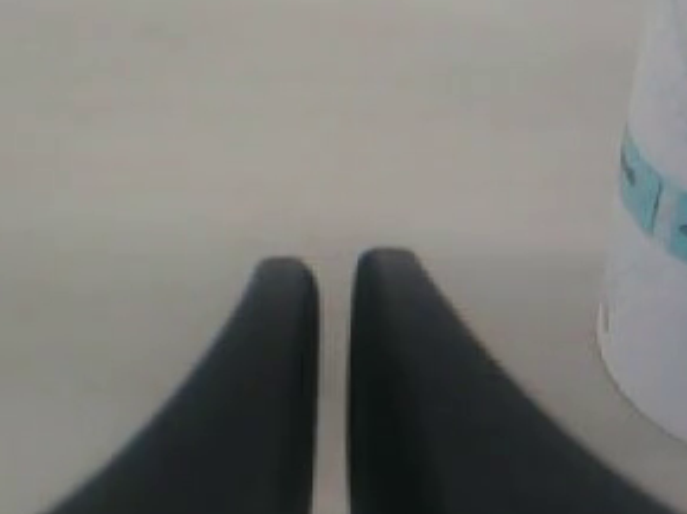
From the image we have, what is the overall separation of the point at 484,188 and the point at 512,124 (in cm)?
4.2

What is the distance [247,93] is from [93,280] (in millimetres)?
114

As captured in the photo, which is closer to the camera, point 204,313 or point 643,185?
point 643,185

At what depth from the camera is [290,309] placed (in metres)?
0.10

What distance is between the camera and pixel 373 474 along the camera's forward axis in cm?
10.2

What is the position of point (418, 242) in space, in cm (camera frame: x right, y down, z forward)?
(2.5, -0.5, 39.3)

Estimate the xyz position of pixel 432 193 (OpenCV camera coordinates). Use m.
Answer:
(0.031, -0.022, 0.412)

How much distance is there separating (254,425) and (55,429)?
26.4cm

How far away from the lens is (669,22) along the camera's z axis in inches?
10.75

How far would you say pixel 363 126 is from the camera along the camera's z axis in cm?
44.2

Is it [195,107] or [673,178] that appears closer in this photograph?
[673,178]

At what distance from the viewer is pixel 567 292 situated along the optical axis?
37.5 cm

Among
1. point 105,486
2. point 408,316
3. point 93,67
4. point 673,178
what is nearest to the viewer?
point 105,486

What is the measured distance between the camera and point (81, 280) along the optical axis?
1.245 feet

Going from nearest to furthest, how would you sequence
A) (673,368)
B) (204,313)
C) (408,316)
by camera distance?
(408,316) < (673,368) < (204,313)

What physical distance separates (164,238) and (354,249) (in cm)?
6.4

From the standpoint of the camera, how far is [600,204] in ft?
1.33

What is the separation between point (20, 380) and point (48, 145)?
0.12m

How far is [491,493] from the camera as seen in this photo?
7.5 centimetres

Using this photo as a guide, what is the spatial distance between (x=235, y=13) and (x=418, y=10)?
0.08m

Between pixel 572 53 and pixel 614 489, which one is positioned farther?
pixel 572 53

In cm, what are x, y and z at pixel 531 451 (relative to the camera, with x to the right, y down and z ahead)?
(1.3, 1.3, 8.2)

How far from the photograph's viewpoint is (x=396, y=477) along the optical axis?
84 mm
